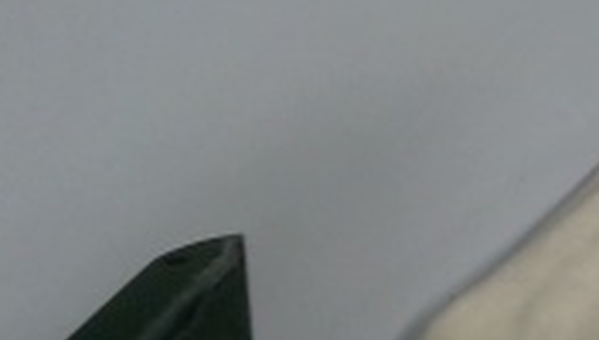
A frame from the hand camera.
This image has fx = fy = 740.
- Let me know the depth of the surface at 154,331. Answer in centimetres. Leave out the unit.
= 7.4
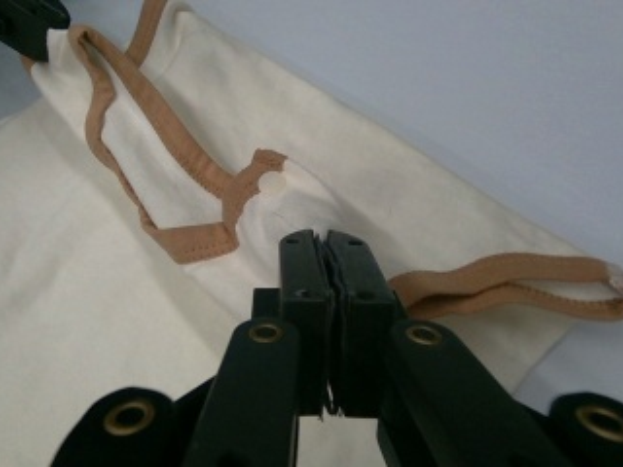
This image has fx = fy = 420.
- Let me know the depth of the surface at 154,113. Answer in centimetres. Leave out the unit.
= 18.0
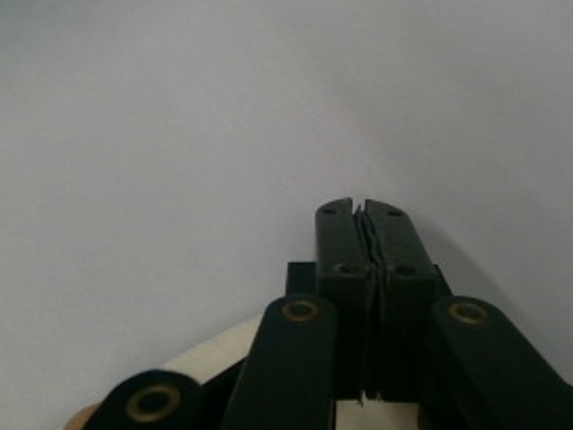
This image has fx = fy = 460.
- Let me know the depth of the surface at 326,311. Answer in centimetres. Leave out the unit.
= 7.1
